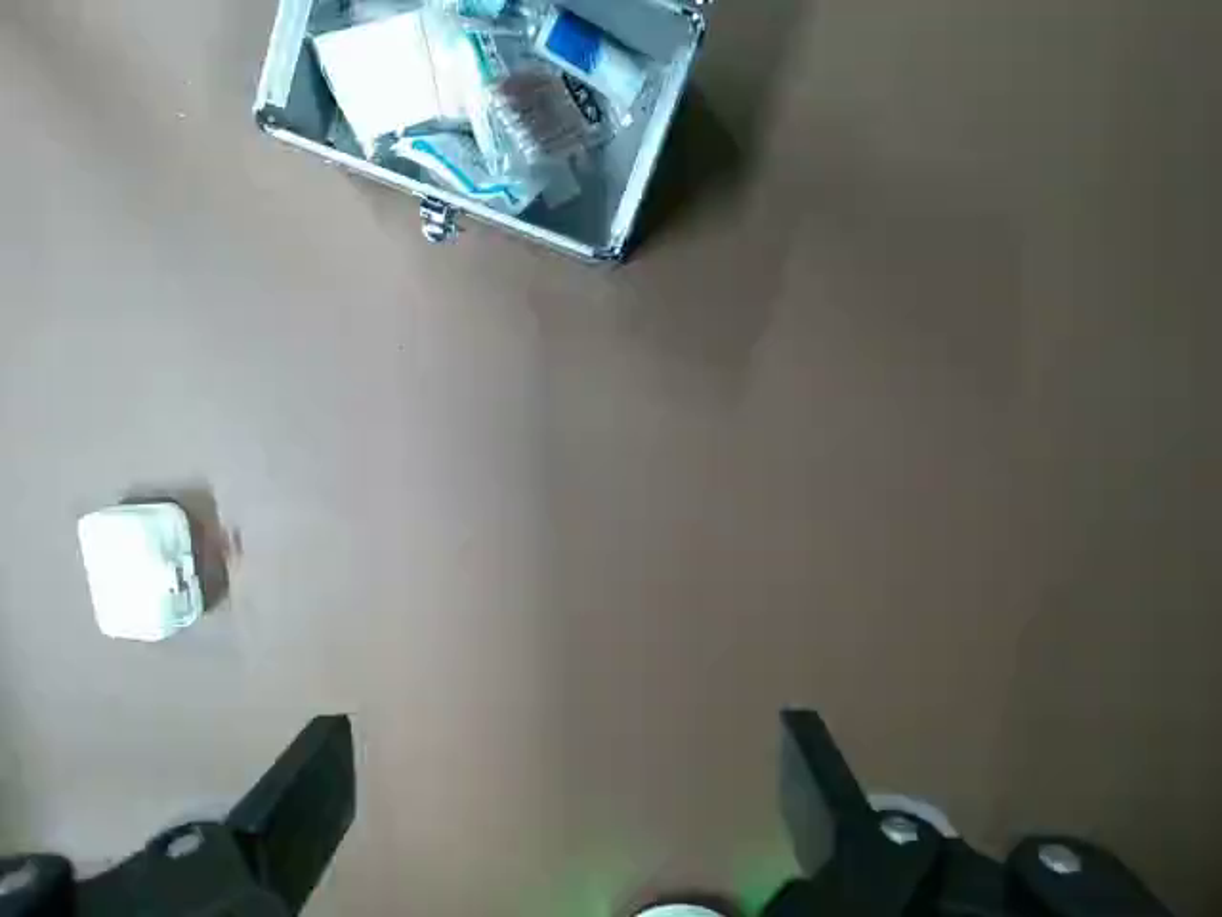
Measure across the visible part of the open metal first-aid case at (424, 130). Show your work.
Physical size ≈ 25.8 cm
Endpoints: (264, 130), (669, 130)
Size in the image = 669 - 264 = 405 px
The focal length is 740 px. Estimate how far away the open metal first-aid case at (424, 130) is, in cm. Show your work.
Depth = focal length · physical size / size in the image = 740 · 25.8 / 405 = 47.1 cm
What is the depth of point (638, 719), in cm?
67.7
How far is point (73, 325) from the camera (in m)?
0.611
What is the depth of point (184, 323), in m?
0.609
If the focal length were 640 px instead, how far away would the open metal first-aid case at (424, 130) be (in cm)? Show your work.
Depth = focal length · physical size / size in the image = 640 · 25.8 / 405 = 40.8 cm
